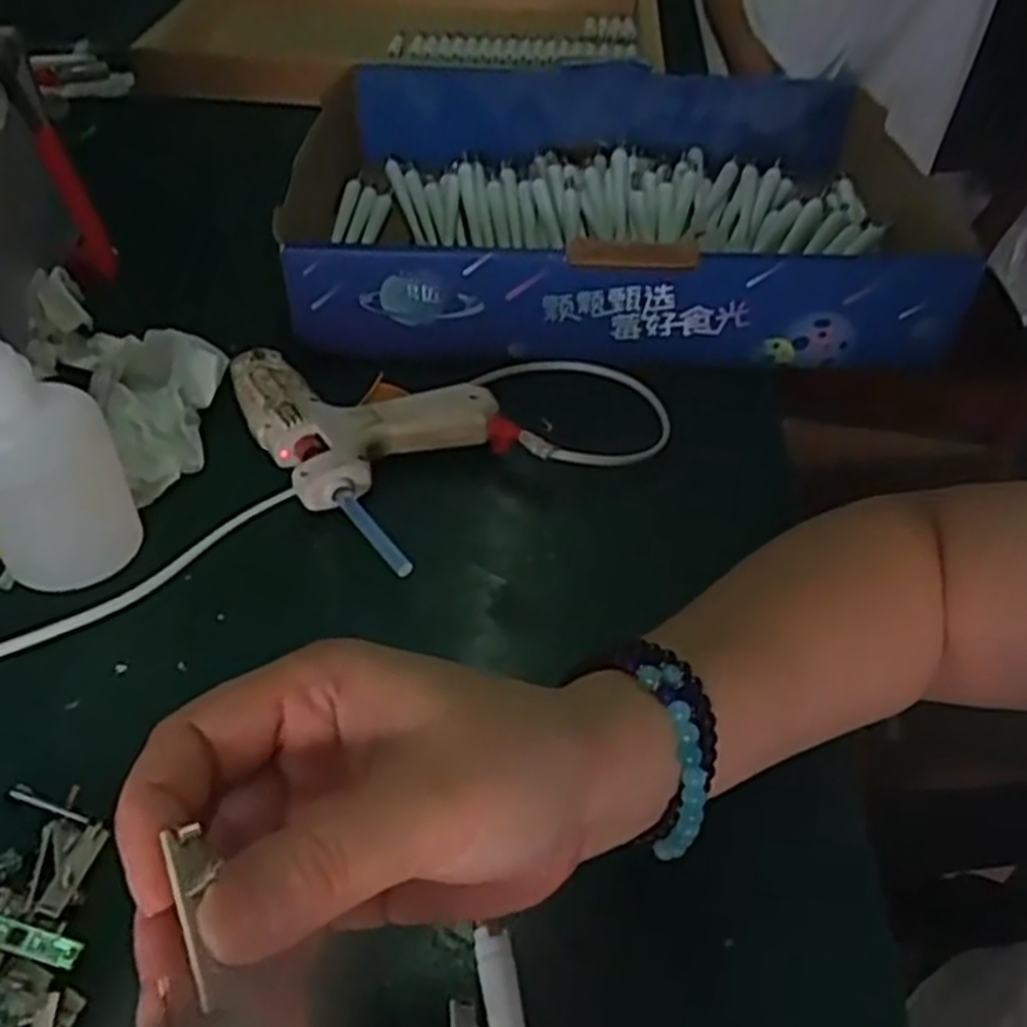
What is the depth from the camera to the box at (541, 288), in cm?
61.6
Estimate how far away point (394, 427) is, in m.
0.452
